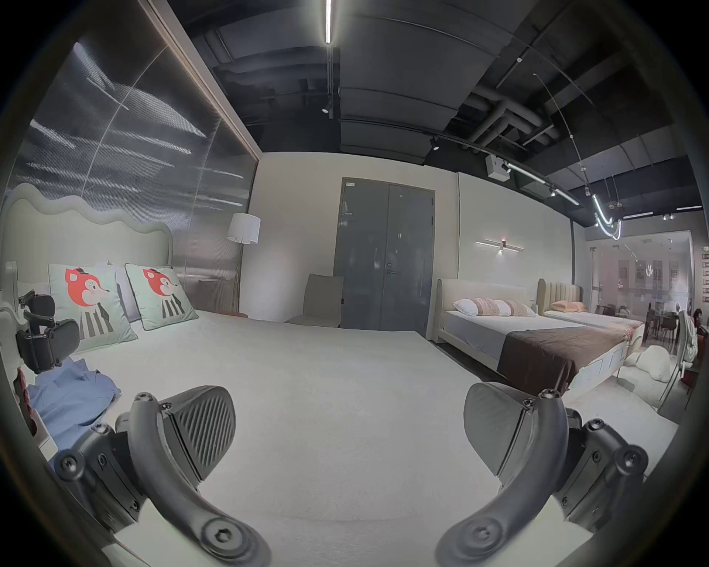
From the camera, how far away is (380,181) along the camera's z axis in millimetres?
2898

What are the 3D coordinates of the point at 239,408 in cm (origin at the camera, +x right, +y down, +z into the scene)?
(-27.2, 29.3, 39.1)

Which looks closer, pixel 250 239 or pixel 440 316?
pixel 250 239

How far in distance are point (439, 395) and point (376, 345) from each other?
0.507 meters

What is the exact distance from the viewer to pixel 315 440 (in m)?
0.340

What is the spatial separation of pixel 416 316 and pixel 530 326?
5.381 ft

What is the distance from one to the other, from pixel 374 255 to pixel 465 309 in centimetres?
144.2

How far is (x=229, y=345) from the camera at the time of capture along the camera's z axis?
2.540 ft

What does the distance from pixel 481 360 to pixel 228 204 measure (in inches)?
133.18

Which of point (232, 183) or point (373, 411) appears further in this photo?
point (232, 183)

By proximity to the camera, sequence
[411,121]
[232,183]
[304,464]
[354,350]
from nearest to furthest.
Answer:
[304,464] → [354,350] → [411,121] → [232,183]

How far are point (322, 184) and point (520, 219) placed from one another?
11.902 feet

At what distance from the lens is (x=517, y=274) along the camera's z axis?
3062mm

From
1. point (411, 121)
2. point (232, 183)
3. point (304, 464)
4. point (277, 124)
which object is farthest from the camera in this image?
point (277, 124)

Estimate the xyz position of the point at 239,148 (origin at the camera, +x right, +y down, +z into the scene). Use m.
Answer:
(-1.546, -1.835, 2.175)

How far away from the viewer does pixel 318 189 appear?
2838 millimetres

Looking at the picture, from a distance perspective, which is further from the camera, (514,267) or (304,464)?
(514,267)

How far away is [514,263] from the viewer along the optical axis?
3053 mm

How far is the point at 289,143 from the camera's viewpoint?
2794 mm

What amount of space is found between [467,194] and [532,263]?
1.905m

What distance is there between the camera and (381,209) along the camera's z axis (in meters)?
2.915

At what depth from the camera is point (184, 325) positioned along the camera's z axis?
887 mm

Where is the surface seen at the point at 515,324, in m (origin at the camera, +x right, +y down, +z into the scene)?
(1.676, 0.416, 1.744)
